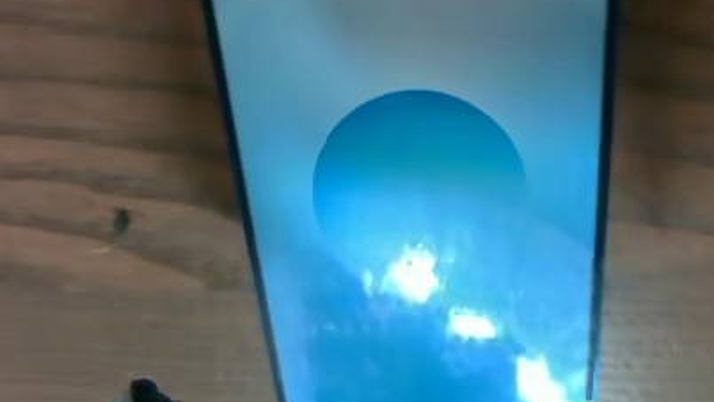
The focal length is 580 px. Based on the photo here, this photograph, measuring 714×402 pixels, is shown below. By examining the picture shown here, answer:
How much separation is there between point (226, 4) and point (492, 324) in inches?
3.22

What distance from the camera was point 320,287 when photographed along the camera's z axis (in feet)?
0.413

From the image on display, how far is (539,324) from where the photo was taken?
12.0 centimetres

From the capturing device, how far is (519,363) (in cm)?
12.4

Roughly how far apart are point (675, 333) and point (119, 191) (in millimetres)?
131

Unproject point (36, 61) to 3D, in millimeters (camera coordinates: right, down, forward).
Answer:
(-65, -28, 131)

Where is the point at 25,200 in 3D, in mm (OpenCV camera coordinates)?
(-74, 0, 142)

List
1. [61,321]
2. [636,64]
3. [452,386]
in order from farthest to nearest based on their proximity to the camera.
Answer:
[61,321] > [452,386] > [636,64]

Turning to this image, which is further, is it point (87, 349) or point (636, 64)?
point (87, 349)

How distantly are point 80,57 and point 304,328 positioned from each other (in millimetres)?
72

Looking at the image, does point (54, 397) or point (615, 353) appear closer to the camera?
point (615, 353)

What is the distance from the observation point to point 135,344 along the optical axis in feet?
0.496

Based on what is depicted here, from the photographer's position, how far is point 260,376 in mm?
148

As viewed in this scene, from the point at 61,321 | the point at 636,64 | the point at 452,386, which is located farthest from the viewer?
the point at 61,321

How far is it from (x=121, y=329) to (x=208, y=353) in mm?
22

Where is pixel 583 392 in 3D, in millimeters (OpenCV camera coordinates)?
(52, 44, 124)

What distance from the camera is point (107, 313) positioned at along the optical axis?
0.490 feet

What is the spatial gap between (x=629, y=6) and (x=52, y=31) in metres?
0.115

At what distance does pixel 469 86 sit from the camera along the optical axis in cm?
10.5

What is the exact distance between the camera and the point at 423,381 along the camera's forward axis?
0.130 metres

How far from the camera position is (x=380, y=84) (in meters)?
0.109

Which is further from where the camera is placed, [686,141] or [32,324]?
[32,324]

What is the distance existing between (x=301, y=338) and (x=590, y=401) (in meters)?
0.068
